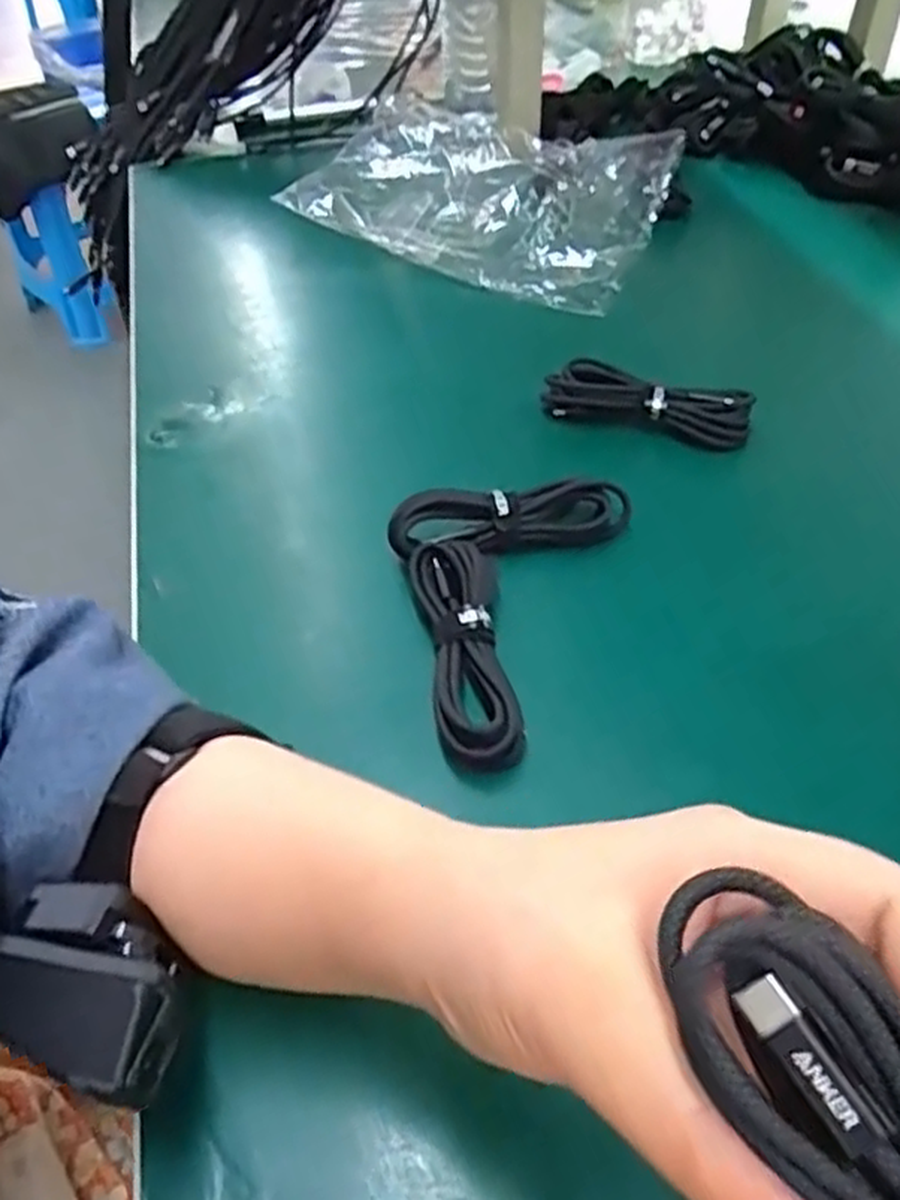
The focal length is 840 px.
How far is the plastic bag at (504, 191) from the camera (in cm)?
64.3
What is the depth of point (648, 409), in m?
0.463
